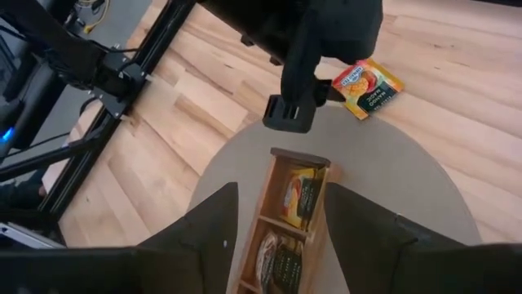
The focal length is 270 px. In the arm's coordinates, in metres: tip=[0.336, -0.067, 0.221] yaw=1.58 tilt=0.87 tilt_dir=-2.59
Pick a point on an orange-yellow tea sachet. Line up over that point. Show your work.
Orange-yellow tea sachet: at (369, 86)
Spot straight below the gripper: (375, 226)
Offset right in the image ≈ 0.019 m, ignoring height (the point only appears left of the landing spot because of the viewpoint)
Offset up in the image ≈ 0.172 m
Image right, in the arm's axes = (cos(yaw), sin(yaw)) = (cos(1.58), sin(1.58)) = (-0.009, 1.000)
Image up, in the arm's axes = (-sin(yaw), cos(yaw)) = (-1.000, -0.009)
Move = offset right × image right + offset up × image up = 0.019 × (-0.009, 1.000) + 0.172 × (-1.000, -0.009) = (-0.172, 0.017) m
New position = tip + move = (0.336, -0.067) + (-0.172, 0.017) = (0.164, -0.050) m
Distance to move = √((-0.172)² + 0.017²) = 0.173 m
Already lined up (within 0.02 m)? 0.173 ≥ 0.02, so no
